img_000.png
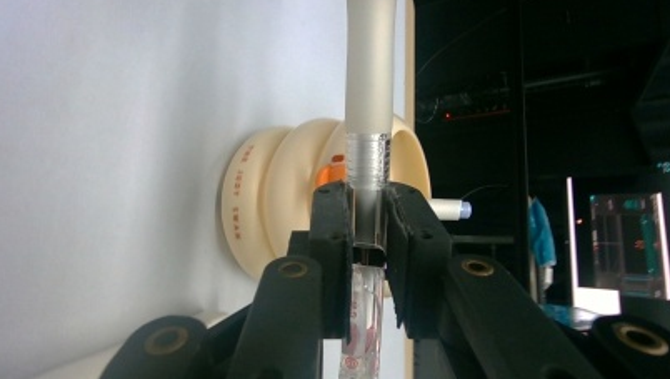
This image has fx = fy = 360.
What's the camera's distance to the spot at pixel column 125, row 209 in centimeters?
~16.2 cm.
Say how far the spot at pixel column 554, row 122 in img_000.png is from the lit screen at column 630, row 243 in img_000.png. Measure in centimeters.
~62.6 cm.
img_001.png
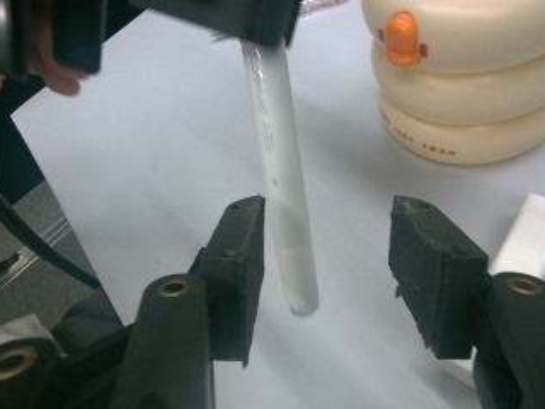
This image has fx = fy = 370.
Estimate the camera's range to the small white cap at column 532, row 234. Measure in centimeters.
~15.3 cm.
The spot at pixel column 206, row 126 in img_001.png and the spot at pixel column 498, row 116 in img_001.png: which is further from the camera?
The spot at pixel column 206, row 126 in img_001.png.
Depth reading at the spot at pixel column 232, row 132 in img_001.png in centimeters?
~28.9 cm.
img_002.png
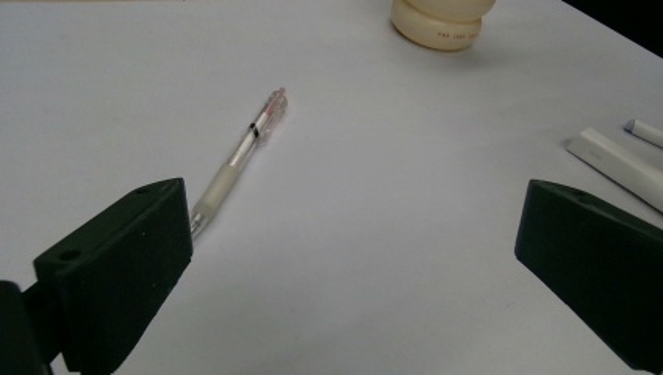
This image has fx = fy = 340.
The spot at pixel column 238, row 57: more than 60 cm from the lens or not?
No.
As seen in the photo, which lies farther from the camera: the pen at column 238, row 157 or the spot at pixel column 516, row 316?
The pen at column 238, row 157.
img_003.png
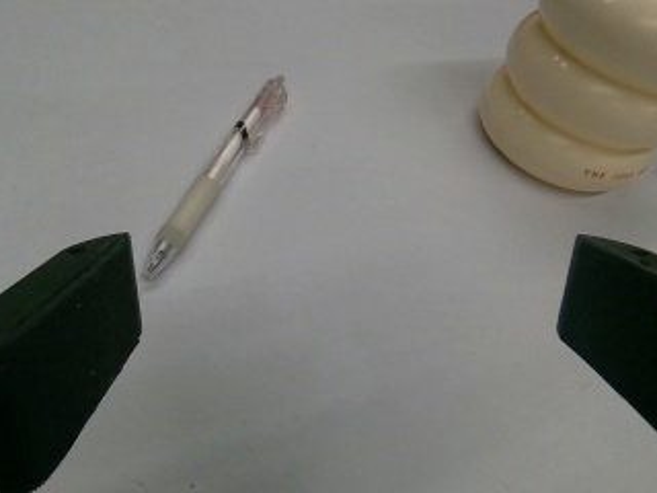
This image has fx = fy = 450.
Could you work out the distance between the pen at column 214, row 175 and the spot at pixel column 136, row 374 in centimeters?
~9.4 cm.
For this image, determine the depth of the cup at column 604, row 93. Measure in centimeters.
~21.0 cm.
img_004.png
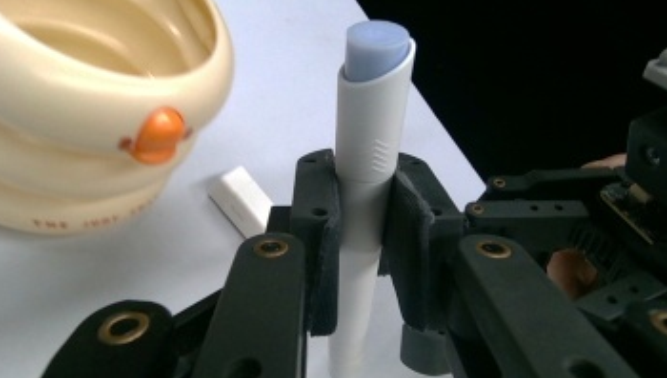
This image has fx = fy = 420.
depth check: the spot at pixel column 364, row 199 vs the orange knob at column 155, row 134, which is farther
The orange knob at column 155, row 134.
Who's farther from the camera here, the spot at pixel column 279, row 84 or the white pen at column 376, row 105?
The spot at pixel column 279, row 84.
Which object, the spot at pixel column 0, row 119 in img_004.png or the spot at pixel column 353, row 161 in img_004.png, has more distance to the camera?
The spot at pixel column 0, row 119 in img_004.png.
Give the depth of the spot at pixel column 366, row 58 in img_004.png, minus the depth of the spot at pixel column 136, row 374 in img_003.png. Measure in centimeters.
-7.0 cm.
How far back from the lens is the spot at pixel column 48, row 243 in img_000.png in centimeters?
~13.6 cm.
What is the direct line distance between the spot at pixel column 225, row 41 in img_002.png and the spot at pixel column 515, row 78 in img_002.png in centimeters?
~30.2 cm.
